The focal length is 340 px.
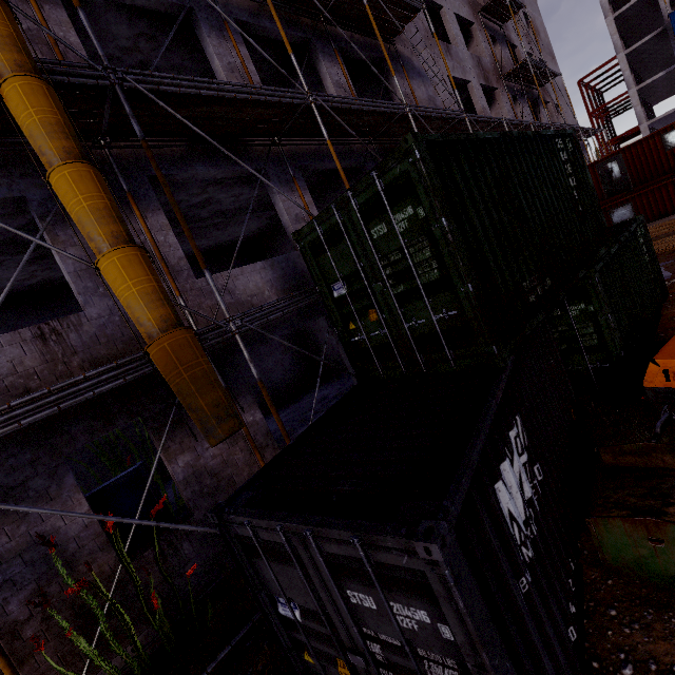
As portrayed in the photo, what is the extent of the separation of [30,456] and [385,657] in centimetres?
539

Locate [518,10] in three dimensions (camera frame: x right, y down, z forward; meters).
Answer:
(11.90, -21.54, 22.20)

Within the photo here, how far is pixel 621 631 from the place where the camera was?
10.4ft

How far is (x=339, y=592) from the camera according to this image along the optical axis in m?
2.51

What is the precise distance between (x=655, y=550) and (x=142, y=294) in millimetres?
5542

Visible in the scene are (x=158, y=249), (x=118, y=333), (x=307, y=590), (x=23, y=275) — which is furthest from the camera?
(x=23, y=275)

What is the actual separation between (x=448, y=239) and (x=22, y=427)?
6.13 meters

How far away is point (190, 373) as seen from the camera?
10.7 feet

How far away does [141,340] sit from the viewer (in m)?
6.05

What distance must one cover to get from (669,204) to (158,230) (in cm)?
2373

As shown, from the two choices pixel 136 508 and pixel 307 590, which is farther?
pixel 136 508

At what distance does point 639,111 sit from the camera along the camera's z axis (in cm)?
3797

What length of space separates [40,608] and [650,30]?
249 feet

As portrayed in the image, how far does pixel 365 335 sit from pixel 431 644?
3489 millimetres

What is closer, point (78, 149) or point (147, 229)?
point (78, 149)

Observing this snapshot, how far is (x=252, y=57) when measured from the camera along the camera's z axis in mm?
10945

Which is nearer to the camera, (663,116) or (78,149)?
(78,149)

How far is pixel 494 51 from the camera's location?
2173cm

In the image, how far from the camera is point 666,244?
46.1ft

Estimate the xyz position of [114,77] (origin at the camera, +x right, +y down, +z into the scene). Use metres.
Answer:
(-3.25, -3.79, 4.91)

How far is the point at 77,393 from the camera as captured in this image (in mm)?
5148

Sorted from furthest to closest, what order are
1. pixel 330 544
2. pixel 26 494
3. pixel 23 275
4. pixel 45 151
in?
1. pixel 23 275
2. pixel 26 494
3. pixel 45 151
4. pixel 330 544

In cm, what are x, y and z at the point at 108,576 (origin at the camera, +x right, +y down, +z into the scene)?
(-351, 365, 516)
